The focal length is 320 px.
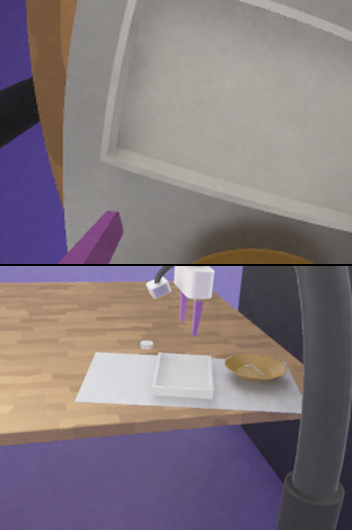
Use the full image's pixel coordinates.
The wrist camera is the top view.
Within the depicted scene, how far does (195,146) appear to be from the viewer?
21.9 cm

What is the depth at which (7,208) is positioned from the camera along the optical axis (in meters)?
1.22

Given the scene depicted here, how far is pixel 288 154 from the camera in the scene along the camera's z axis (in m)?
0.20

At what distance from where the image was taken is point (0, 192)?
1.20 metres

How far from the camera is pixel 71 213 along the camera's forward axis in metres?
0.28

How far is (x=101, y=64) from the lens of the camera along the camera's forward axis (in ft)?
0.71

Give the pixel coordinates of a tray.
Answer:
(258,101)

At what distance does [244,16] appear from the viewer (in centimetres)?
18.0
